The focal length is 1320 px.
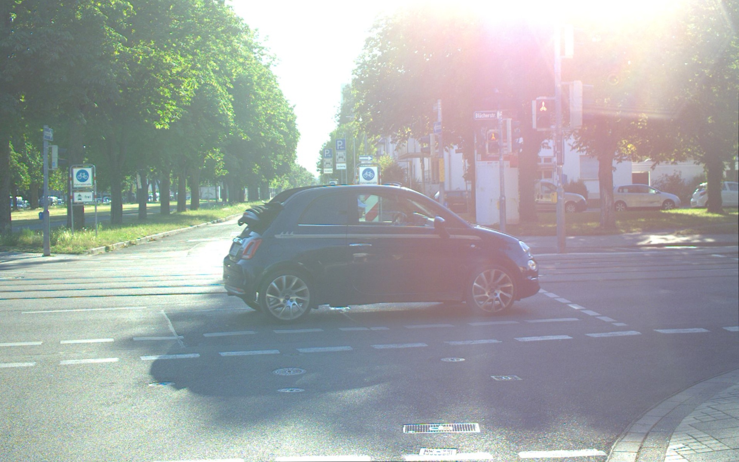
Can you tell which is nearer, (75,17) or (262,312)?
(262,312)

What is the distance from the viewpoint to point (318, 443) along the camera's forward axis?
804cm

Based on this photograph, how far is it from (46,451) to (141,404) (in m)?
1.76

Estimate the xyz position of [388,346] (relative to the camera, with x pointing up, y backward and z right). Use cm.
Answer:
(-112, -1238, 20)

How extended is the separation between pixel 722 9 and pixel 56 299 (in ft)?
70.8

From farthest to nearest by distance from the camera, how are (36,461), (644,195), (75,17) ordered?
(644,195) → (75,17) → (36,461)

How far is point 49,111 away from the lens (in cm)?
4078

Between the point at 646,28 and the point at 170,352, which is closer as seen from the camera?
the point at 170,352

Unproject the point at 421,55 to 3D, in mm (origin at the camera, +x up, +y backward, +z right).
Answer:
(5657, -43890, 1821)

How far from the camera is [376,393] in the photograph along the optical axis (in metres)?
9.83

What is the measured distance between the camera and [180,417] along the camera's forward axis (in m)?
9.03

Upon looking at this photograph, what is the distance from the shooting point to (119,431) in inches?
337

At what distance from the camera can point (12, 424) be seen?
28.9 feet

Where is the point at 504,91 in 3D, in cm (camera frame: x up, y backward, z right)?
(402, -3950, 412)

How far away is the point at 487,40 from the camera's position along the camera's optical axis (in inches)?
1448

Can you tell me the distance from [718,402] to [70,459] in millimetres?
4523

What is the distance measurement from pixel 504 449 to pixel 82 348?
6030 mm

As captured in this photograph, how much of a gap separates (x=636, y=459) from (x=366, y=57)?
159 feet

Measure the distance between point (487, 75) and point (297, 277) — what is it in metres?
24.4

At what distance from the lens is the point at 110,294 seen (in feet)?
59.6

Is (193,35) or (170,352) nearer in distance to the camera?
(170,352)

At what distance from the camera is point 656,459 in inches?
294

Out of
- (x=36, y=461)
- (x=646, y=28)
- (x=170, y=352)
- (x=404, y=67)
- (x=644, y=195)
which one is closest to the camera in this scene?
(x=36, y=461)
